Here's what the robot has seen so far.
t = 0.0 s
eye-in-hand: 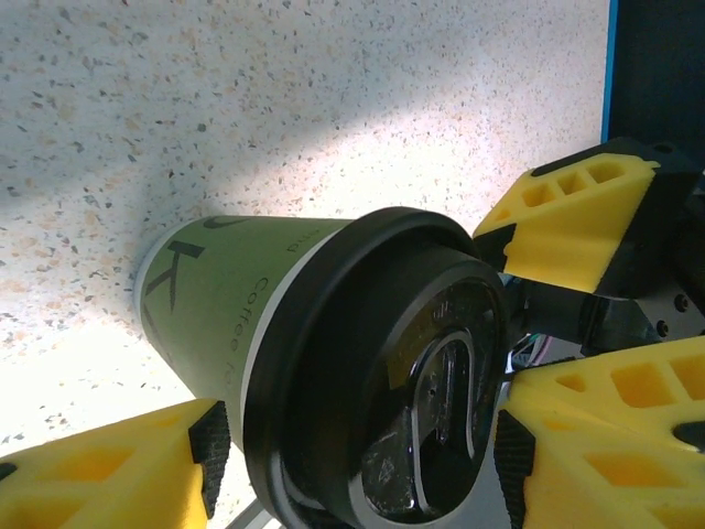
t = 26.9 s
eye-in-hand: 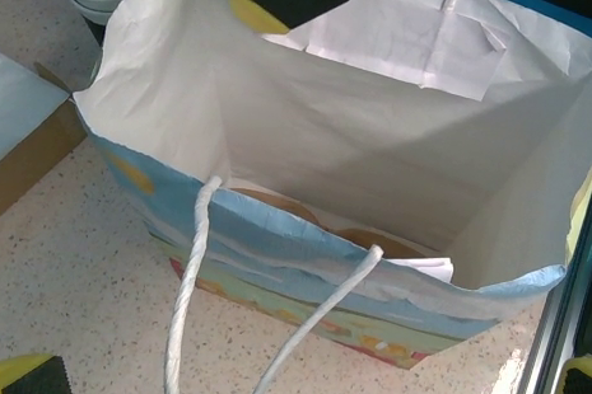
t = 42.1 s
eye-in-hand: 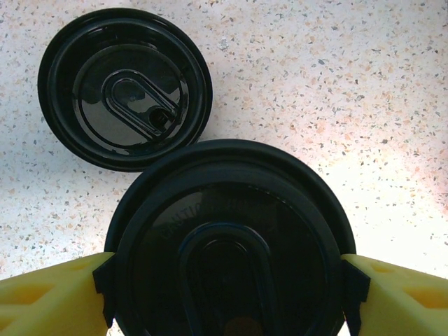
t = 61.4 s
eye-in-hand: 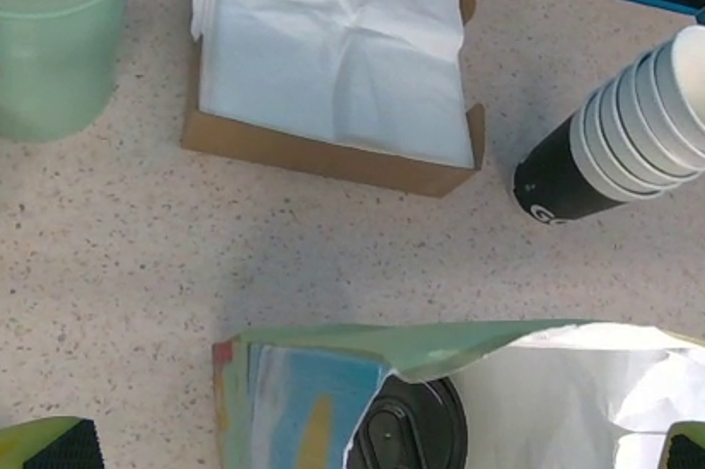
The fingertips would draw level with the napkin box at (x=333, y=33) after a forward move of 42.3 cm.
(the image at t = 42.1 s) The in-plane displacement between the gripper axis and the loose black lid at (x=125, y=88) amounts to 6.2 cm to the left and 4.1 cm up.
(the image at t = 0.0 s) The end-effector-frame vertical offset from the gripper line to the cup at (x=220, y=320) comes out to 1.1 cm up.
